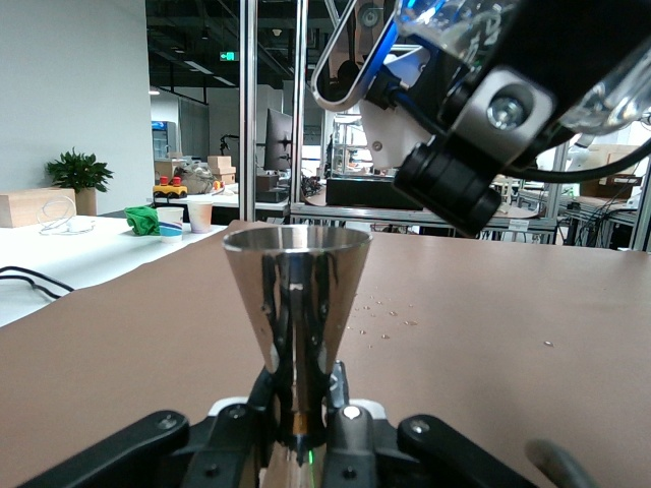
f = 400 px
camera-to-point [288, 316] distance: 0.111 meters
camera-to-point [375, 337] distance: 0.501 meters
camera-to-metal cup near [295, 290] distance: 0.107 meters
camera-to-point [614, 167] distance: 0.200 meters
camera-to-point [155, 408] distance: 0.342 meters
